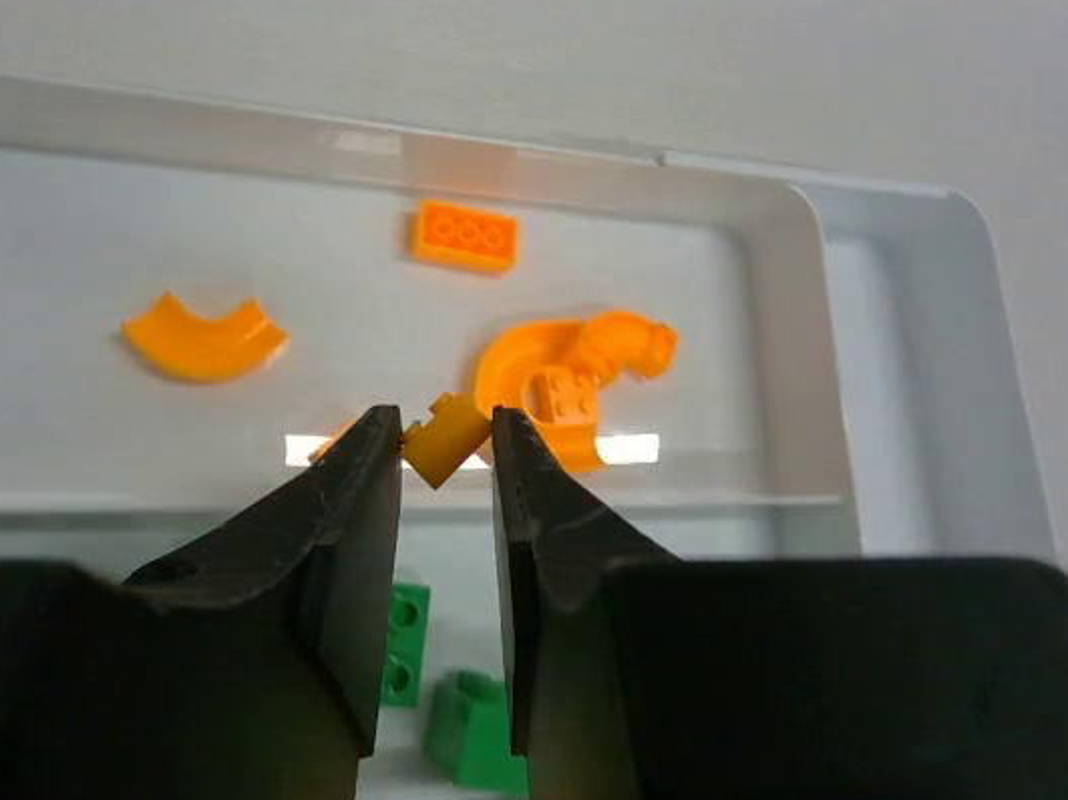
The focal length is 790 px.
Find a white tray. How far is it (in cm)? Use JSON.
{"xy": [27, 212], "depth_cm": 21.1}
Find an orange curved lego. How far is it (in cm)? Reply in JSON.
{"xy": [192, 348], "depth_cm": 21.1}
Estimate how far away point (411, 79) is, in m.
0.262
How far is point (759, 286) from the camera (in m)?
0.278
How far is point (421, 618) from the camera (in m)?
0.208
